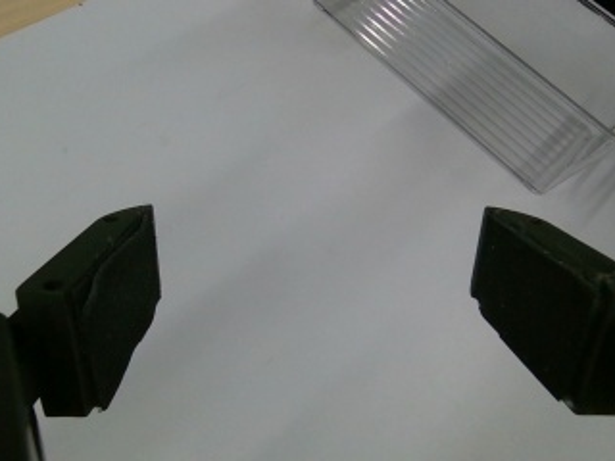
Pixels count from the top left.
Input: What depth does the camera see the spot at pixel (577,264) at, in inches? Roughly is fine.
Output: 3 inches
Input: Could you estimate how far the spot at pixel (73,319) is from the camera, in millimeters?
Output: 67 millimeters
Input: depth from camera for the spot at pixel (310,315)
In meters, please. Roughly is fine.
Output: 0.25 meters
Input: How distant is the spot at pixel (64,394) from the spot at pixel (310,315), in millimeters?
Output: 191 millimeters
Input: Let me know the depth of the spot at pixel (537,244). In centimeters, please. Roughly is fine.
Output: 8 centimeters
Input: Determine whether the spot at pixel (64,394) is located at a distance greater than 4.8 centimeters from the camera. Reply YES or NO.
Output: YES
